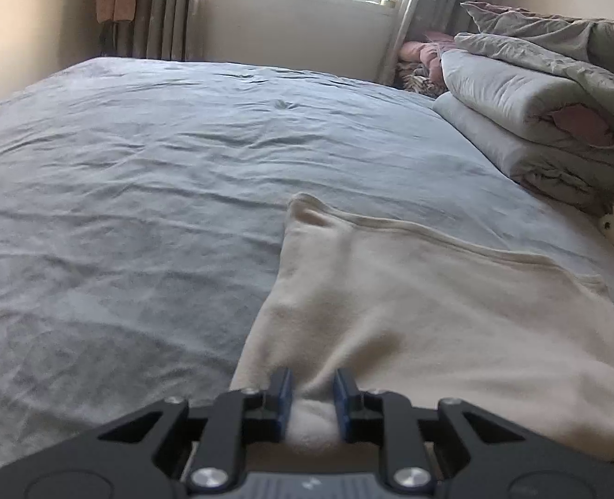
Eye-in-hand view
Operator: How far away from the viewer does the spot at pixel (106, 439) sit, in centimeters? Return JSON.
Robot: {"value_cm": 6.6}
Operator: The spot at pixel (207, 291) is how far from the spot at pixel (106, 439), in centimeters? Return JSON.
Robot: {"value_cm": 15.0}
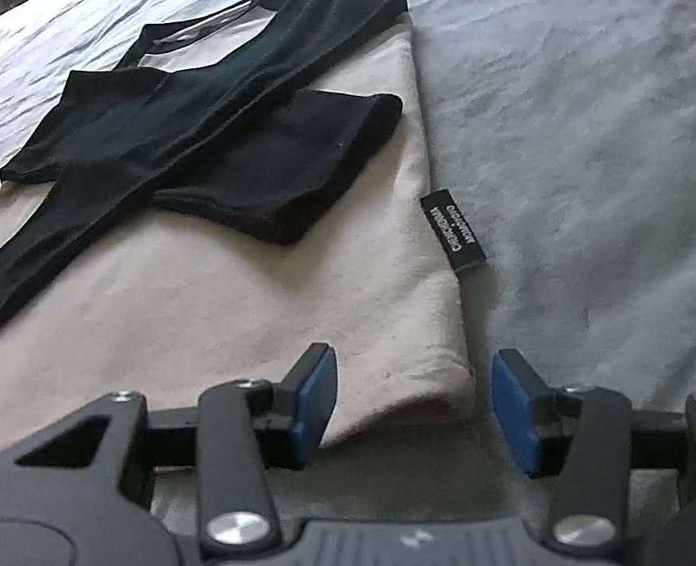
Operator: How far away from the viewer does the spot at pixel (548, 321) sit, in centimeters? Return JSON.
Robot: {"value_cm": 16.9}
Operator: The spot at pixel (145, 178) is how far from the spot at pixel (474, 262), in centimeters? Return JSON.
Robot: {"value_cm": 21.0}
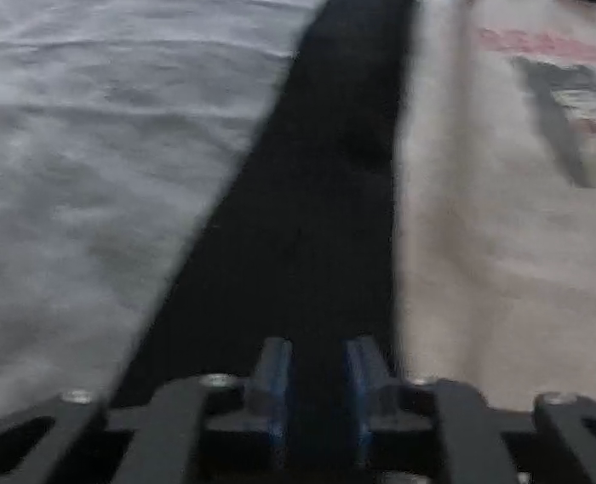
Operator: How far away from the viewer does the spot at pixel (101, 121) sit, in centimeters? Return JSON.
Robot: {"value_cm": 26.8}
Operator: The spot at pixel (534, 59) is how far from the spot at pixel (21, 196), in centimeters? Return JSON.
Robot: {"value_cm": 27.3}
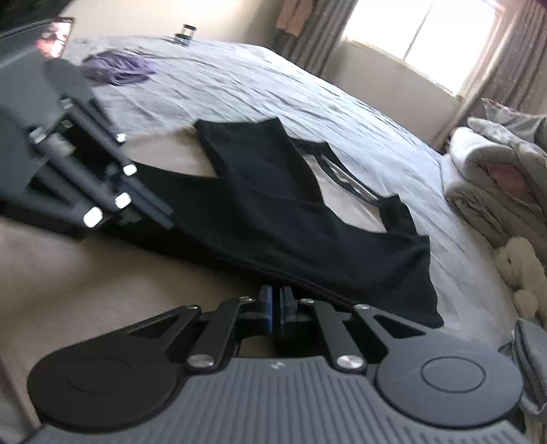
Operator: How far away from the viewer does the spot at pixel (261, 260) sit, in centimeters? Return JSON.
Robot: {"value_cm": 18.4}
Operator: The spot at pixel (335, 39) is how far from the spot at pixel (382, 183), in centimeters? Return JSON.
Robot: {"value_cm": 234.5}
